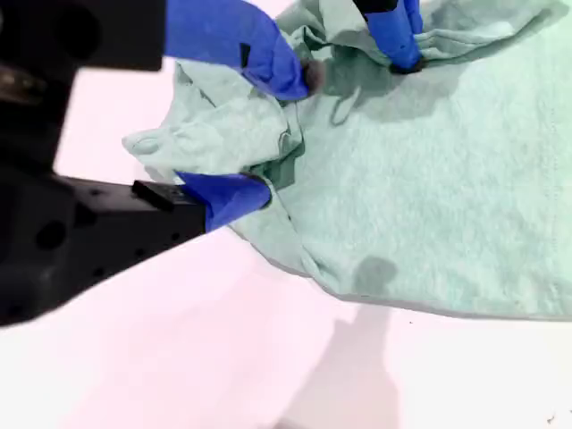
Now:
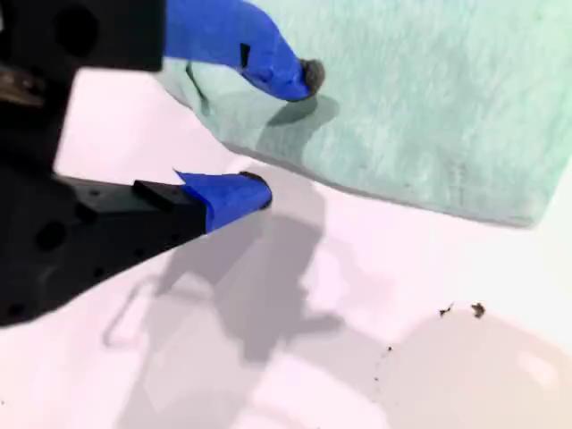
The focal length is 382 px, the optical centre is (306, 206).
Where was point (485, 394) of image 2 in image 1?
out of view
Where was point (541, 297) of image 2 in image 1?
out of view
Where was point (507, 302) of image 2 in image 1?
out of view
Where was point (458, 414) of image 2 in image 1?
out of view
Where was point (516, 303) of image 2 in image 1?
out of view
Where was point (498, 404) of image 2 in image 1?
out of view
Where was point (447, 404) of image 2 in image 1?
out of view
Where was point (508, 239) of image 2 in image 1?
out of view
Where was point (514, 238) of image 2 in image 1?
out of view
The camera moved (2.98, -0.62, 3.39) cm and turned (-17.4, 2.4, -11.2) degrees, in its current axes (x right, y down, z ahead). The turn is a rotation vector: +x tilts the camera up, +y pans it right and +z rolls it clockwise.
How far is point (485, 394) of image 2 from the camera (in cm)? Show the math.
In image 1: out of view, so can't triangulate
Estimated depth ≈ 10.5 cm
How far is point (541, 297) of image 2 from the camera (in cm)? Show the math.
In image 1: out of view, so can't triangulate
Estimated depth ≈ 10.5 cm
